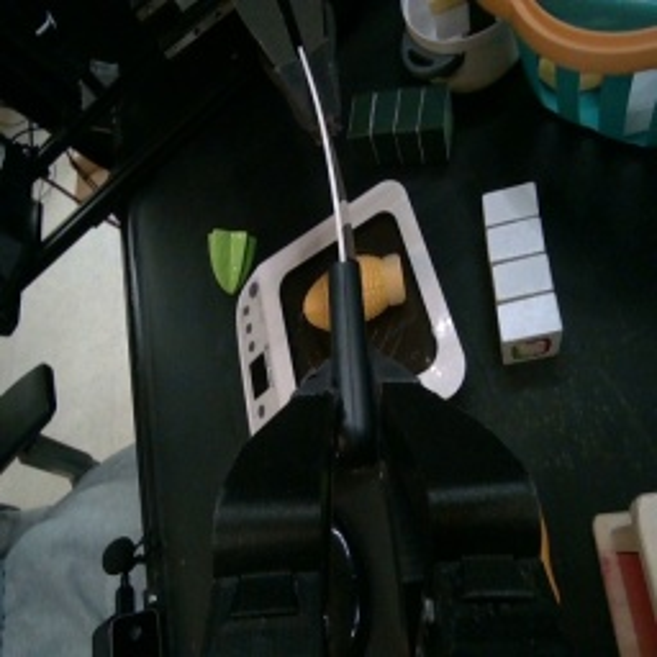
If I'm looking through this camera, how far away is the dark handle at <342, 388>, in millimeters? 120
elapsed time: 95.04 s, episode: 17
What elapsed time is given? 95.04 s
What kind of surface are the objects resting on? They are resting on a black tabletop.
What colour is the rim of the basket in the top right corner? Orange
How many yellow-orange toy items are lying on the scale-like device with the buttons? One
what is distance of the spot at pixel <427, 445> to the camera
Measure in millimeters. 86
